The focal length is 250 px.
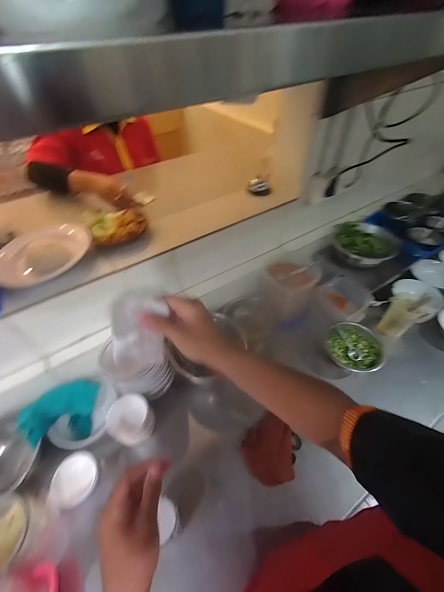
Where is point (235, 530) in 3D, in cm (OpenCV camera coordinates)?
(2.9, 50.3, 54.4)

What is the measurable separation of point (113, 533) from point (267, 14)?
2.289 ft

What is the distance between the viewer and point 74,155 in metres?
0.910

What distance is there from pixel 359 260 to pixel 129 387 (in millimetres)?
794

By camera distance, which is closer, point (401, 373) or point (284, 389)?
point (284, 389)

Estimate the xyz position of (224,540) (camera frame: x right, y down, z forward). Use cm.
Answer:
(0.5, 51.4, 53.3)

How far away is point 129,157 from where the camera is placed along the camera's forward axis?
1.047 meters

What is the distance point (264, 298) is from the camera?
82.4 cm

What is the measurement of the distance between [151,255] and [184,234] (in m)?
0.302

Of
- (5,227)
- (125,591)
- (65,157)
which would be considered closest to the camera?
(125,591)

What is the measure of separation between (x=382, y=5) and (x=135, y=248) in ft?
2.282

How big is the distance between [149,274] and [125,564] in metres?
0.566

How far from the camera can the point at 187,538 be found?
0.531 m

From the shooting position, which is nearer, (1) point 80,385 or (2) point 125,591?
(2) point 125,591

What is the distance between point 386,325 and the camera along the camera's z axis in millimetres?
813

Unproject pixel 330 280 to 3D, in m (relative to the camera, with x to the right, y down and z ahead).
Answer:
(0.378, -0.052, 0.882)

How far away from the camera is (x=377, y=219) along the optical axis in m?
1.013

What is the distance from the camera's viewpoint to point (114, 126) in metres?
0.945

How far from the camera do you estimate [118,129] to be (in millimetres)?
961

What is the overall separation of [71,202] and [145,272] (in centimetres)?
47.3

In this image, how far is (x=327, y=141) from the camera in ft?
2.337

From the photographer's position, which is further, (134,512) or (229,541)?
(229,541)

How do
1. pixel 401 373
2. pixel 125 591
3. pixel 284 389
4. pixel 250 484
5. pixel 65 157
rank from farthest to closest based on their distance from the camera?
pixel 65 157, pixel 401 373, pixel 250 484, pixel 284 389, pixel 125 591
